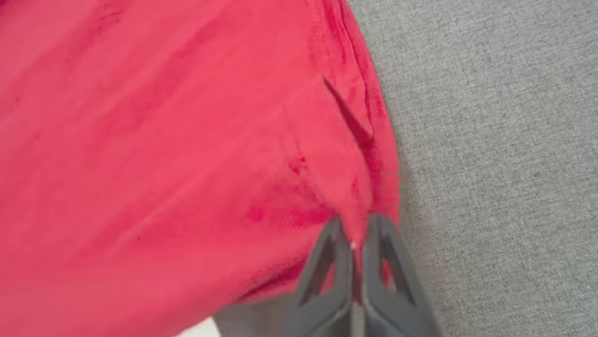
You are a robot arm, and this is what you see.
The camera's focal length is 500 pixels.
Pixel x=84, y=43 is more remote from the camera than pixel x=225, y=105 by 67 millimeters.
In camera coordinates, pixel x=373, y=34 has a depth of 232 millimeters.
Pixel x=505, y=19 has a depth from the camera of 212 millimeters.
Seen from the camera, pixel x=252, y=77 lies at a depth of 235 millimeters.
The distance of pixel x=252, y=77 from pixel x=225, y=105 is about 19 millimeters.
The distance from the camera to pixel x=42, y=174 is 240 millimeters.
The camera sees pixel x=64, y=5 at a depth of 323 millimeters.
